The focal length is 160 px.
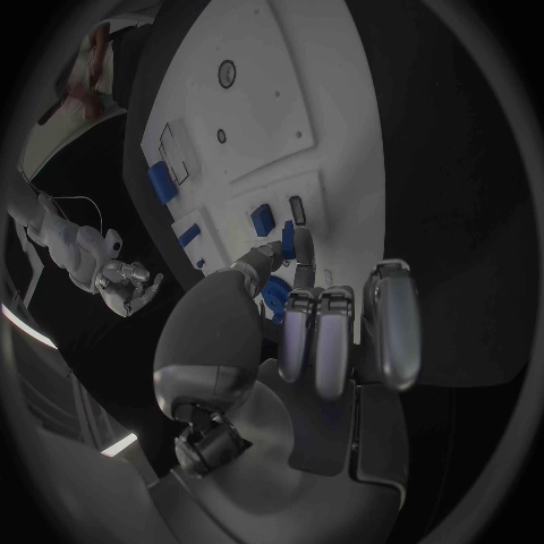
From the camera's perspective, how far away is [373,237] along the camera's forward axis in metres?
0.119

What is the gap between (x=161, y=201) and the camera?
21.8cm

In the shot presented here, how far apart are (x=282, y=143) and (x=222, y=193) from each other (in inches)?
4.15

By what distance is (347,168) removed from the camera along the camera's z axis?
10.1 centimetres

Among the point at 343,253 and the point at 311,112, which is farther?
the point at 343,253

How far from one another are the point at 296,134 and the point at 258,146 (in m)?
0.036

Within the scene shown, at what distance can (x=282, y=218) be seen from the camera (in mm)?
149

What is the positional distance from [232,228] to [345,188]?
0.153 meters

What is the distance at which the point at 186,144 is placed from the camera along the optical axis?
154mm

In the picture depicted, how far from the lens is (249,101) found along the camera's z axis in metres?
0.096

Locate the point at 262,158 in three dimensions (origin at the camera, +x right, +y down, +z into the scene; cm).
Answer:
(-1.1, -8.2, 12.3)

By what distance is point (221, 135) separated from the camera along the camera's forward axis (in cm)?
12.7

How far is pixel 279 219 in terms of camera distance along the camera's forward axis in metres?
0.153

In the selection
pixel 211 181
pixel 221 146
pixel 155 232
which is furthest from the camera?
pixel 155 232

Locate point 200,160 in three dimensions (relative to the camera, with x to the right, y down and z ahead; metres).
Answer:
(-0.099, -0.118, 0.168)

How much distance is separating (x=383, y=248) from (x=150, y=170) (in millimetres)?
343

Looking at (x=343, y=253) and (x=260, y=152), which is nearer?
(x=260, y=152)

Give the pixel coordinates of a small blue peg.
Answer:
(288, 238)
